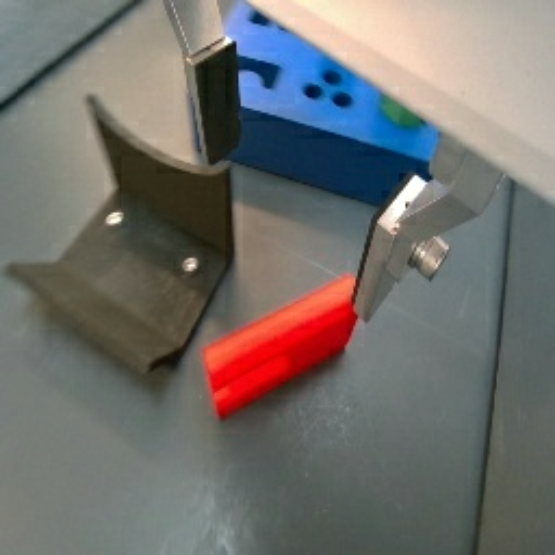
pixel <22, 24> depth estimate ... 365 mm.
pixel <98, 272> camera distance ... 262 mm.
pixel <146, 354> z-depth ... 208 mm.
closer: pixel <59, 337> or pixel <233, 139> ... Pixel <233, 139>.
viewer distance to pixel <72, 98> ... 362 mm.
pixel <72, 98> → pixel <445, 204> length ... 398 mm.
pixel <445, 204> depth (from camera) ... 95 mm.
